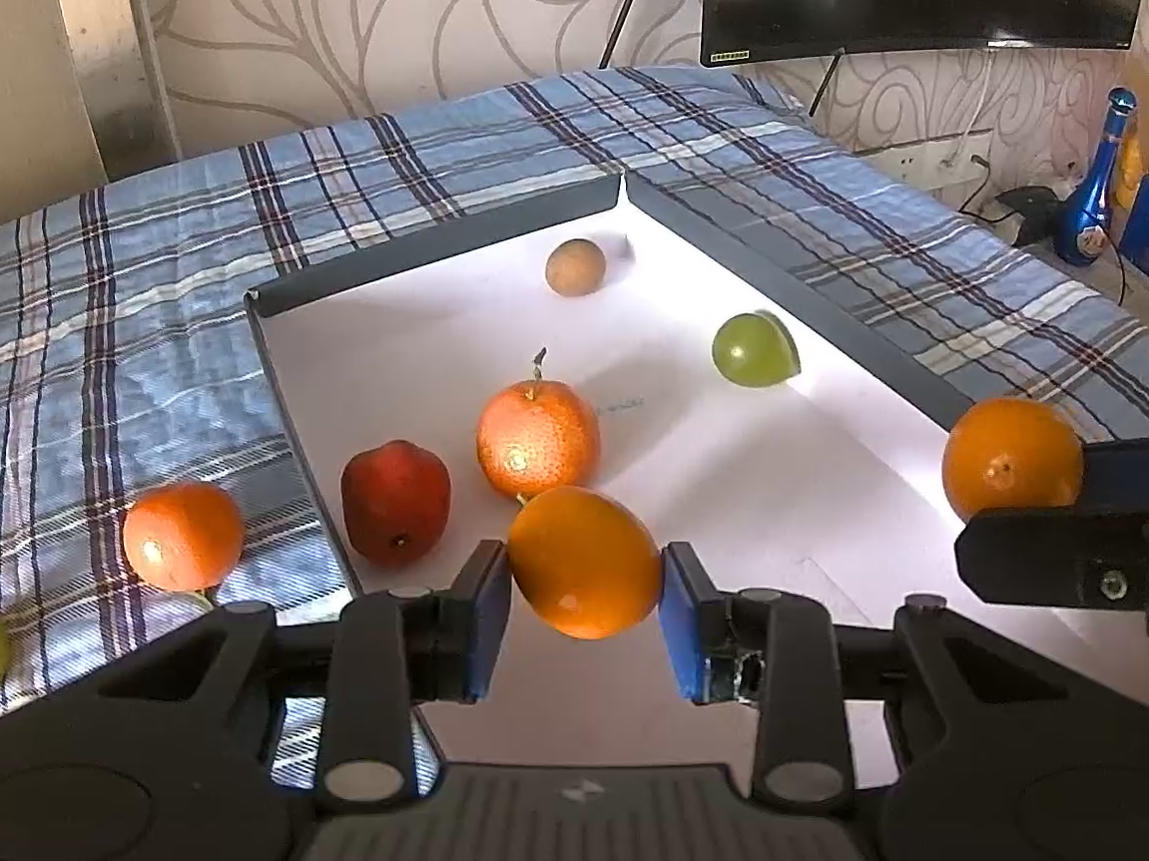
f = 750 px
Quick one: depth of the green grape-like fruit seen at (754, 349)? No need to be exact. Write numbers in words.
twenty-six centimetres
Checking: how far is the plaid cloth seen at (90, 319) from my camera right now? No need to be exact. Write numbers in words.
thirty-two centimetres
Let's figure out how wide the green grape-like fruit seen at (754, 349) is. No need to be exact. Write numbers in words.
three centimetres
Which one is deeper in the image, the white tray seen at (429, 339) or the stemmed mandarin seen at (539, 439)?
the white tray
